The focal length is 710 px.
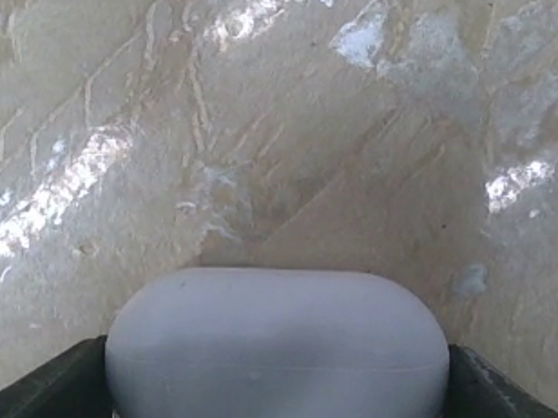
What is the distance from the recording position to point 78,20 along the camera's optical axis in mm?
145

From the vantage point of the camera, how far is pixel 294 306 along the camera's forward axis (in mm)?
131

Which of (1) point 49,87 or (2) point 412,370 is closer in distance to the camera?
(2) point 412,370

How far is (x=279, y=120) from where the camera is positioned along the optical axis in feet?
0.47

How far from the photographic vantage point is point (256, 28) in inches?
5.60

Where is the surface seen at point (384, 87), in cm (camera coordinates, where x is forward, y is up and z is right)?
(14.2, 2.4, 2.1)

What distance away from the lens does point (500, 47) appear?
13.8 cm

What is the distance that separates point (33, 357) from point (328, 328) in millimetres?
71

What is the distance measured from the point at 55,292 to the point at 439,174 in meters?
0.09

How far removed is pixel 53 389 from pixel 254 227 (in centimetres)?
5.5

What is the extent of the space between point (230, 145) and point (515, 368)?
3.03 inches

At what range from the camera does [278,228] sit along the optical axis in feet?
0.49

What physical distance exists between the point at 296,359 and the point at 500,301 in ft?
0.16

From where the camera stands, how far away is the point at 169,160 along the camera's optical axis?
14.8 cm

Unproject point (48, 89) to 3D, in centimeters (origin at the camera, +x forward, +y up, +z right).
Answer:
(14.8, 2.4, -4.7)

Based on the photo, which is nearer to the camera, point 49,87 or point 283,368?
point 283,368

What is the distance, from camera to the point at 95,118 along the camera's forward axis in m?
0.15

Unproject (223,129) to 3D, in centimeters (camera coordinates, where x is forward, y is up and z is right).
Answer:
(14.6, 1.6, -1.1)

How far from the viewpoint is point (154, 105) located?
0.481ft
